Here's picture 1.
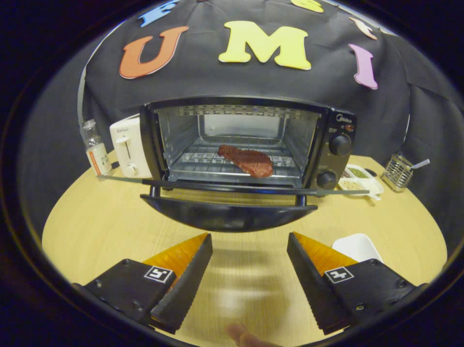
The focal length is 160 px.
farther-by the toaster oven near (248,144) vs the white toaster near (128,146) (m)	0.116
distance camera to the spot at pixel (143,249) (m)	0.179
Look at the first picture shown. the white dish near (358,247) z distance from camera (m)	0.133
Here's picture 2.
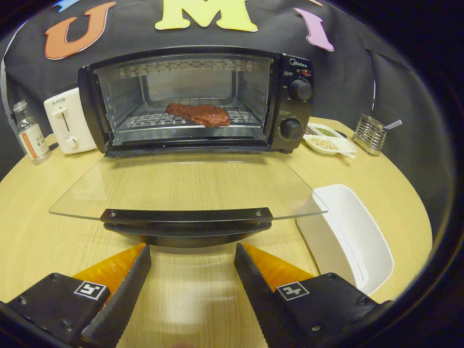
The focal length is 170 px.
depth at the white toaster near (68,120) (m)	0.203
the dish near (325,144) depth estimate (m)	0.349
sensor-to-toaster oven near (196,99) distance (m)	0.400
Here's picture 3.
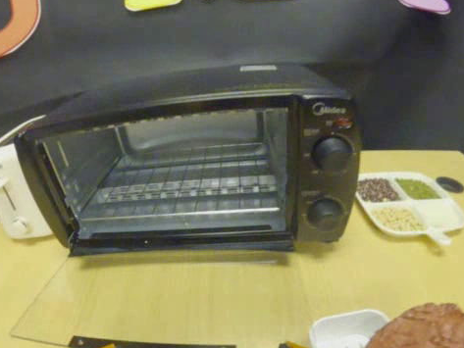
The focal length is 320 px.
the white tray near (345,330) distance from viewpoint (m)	0.216
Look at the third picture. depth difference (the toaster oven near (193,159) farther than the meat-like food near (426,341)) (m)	0.335
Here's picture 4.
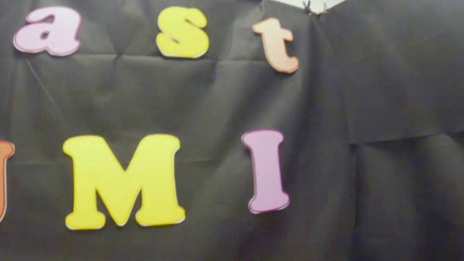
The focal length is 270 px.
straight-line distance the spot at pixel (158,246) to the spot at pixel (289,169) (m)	0.531
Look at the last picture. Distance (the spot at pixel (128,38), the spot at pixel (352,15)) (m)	1.021
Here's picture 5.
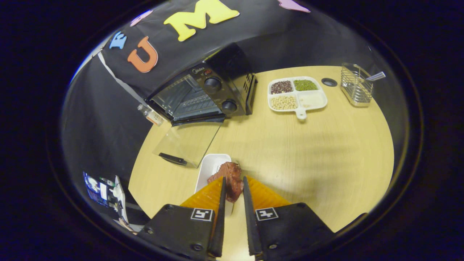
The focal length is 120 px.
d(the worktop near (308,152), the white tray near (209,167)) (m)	0.209
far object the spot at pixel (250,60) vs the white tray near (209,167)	spot at pixel (250,60)
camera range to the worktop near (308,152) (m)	0.198
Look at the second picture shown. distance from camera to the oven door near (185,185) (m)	0.219
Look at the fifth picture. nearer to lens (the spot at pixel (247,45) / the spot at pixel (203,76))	spot at pixel (203,76)
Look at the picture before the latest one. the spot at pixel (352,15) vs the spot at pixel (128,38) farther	spot at pixel (352,15)
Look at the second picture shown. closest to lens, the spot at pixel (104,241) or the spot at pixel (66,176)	spot at pixel (104,241)
